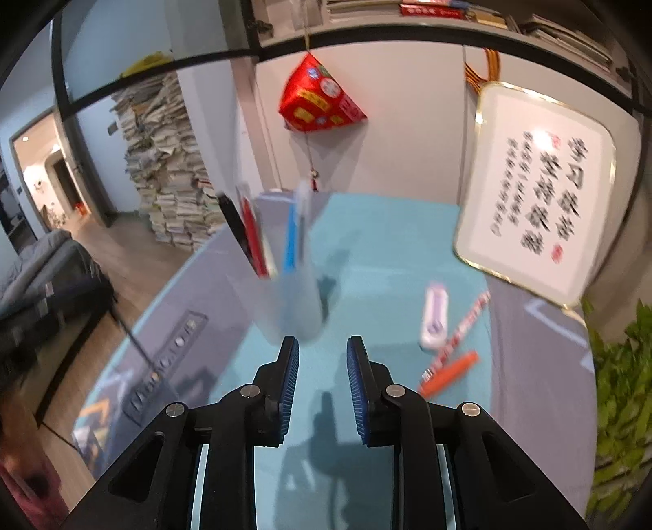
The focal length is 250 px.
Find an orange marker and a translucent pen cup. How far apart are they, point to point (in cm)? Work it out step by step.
Orange marker: at (453, 370), depth: about 18.6 cm
Translucent pen cup: at (284, 304), depth: about 20.0 cm
Gap in the image plane: about 15.5 cm
Depth gap = 20.0 - 18.6 = 1.4 cm
Distance = sqrt(gap in the image plane^2 + depth gap^2) = sqrt(15.5^2 + 1.4^2) = 15.6 cm
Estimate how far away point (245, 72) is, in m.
0.478
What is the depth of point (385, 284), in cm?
28.1
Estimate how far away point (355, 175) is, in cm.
62.9
